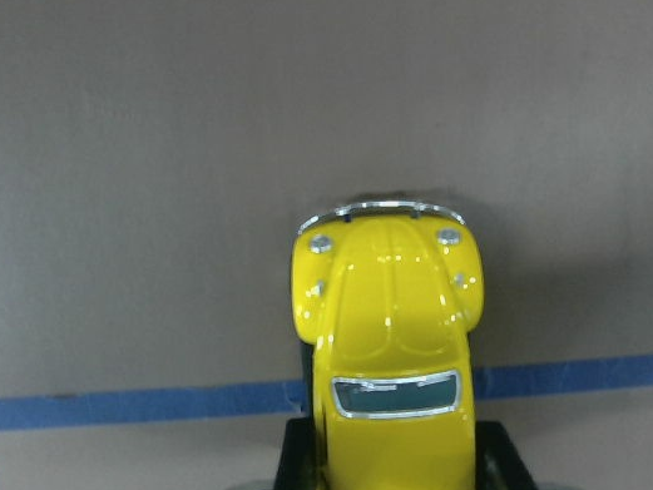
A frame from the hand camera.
**Question:** Looking at this photo, what's the depth of the spot at pixel (203, 82)?
**Answer:** 148 millimeters

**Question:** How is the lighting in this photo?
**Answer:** The lighting is rather dim, with small bright reflections and a soft shadow.

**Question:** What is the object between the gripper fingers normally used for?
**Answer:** It is normally used for play or for display as a model.

**Question:** In this picture, how far from the camera is the spot at pixel (410, 50)?
**Answer:** 147 millimeters

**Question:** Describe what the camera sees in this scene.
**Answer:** A shiny yellow toy car with silver trim is seen from above, with dark gripper fingers on either side of it at the bottom of the view. Beneath it is a plain grayish-brown surface crossed by a blue stripe.

**Question:** What's farther from the viewpoint: the spot at pixel (59, 312) or the car at pixel (390, 357)?
**Answer:** the spot at pixel (59, 312)

